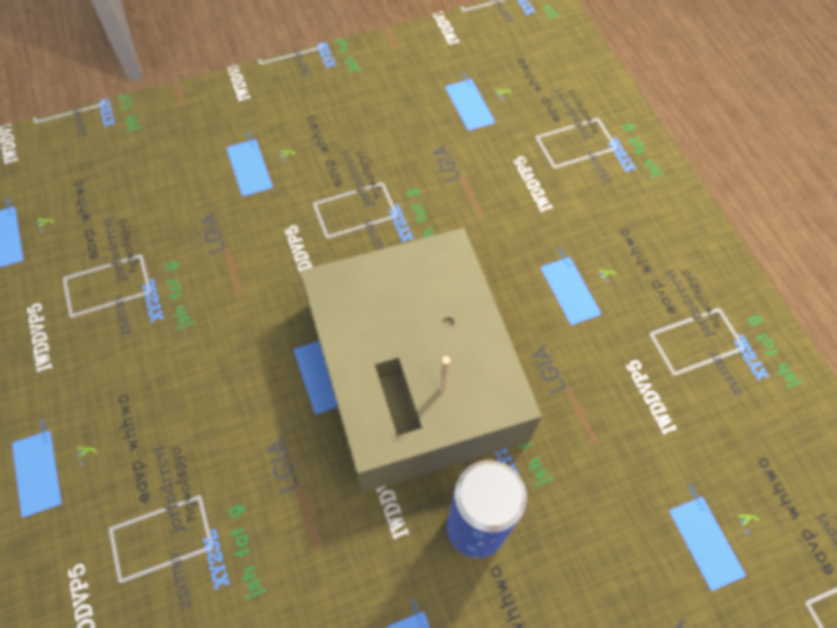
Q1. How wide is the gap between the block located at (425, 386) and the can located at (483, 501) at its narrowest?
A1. About 1.4 inches.

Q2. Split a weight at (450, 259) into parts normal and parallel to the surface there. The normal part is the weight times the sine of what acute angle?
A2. About 90°.

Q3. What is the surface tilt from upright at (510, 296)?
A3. About 90°.

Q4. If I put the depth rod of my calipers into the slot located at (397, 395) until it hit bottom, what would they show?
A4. About 1.5 inches.

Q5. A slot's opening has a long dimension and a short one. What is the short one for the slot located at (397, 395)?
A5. About 0.9 inches.

